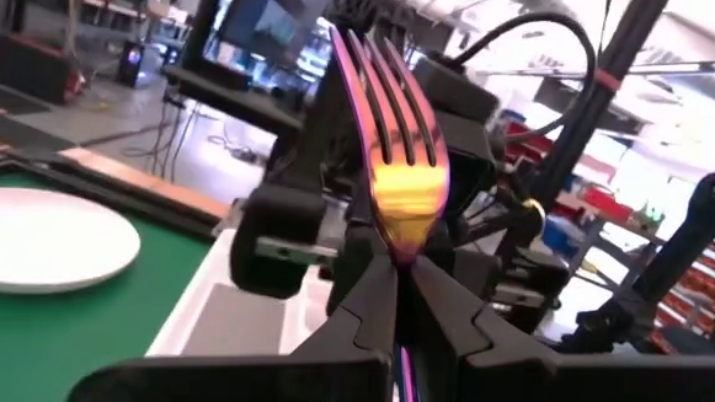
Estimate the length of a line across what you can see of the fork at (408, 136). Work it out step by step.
Real size ≈ 2.0 cm
Edges: (362, 148), (440, 129)
Size in pixels = √((440 - 362)² + (148 - 129)²) = 80 px
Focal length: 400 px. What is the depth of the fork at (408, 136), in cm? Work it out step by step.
Depth = focal length · real size / size in pixels = 400 · 2.0 / 80 = 10.0 cm
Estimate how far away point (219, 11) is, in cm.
110.9
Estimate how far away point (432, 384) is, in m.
0.081
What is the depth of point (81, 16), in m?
4.296
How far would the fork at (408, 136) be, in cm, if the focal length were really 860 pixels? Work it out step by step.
Depth = focal length · real size / size in pixels = 860 · 2.0 / 80 = 21.5 cm
